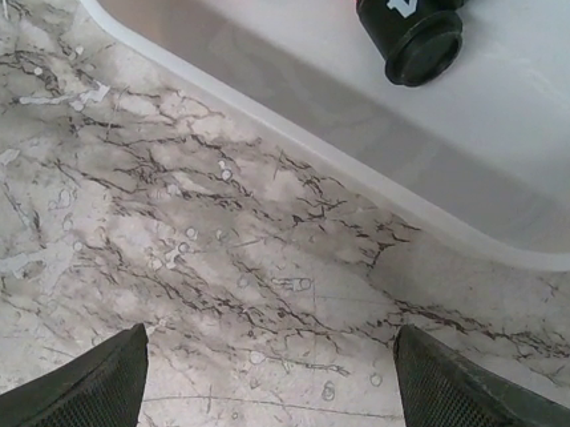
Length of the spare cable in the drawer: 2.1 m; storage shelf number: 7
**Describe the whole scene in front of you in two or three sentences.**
A marble-patterned surface with dark veins and scattered pale marks and droplet-like spots fills most of the view. A white bin or tray crosses the upper right, with a dark rounded object bearing a white marking inside it. Two dark, ridged gripper fingers show at the bottom corners, with nothing between them.

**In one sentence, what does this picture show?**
It shows your two dark gripper fingers over a marble-patterned surface, beside a white container holding a dark rounded object.

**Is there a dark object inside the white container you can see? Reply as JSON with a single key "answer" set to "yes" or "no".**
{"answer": "yes"}

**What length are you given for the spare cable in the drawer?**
2.1 m

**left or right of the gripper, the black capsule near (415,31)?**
Right.

